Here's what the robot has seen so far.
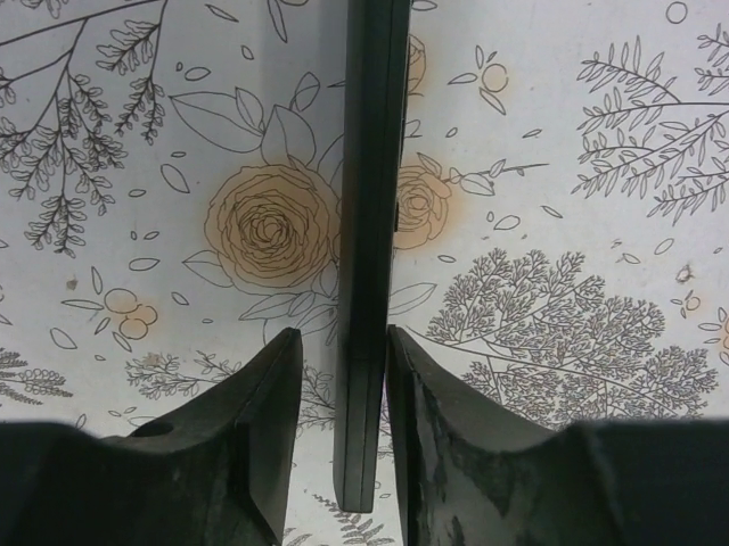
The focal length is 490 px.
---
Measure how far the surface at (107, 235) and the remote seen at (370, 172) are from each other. 8.0 cm.
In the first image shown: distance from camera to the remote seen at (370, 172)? 11.5 cm.
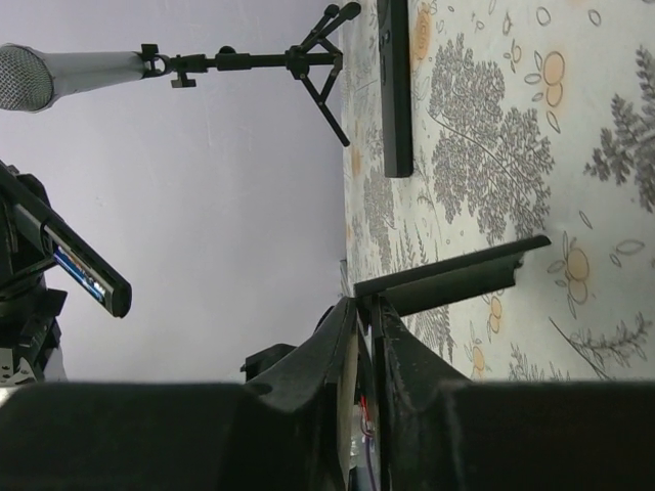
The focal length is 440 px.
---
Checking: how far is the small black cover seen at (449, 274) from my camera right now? 15.0 cm.
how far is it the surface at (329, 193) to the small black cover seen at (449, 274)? 66.8 cm.
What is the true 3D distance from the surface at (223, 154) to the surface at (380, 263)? 43.4 cm.
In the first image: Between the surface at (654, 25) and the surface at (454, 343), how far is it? 11.3 cm.
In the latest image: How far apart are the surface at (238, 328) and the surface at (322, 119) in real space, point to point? 43.6 cm.
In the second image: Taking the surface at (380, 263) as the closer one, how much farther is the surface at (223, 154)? 32.7 cm.
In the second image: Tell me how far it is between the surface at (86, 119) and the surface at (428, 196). 66.6 cm.
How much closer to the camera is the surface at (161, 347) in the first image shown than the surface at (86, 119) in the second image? 58.0 cm.
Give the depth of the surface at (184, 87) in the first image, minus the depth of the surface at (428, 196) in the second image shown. -13.7 cm.
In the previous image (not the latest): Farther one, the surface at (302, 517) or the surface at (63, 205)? The surface at (302, 517).
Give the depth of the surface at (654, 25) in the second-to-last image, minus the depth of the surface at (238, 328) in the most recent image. -74.9 cm.
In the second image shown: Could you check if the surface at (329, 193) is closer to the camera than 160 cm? Yes.
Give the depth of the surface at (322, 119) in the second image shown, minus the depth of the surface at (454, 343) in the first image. 58.7 cm.
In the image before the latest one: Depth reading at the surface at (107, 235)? 13.8 cm.
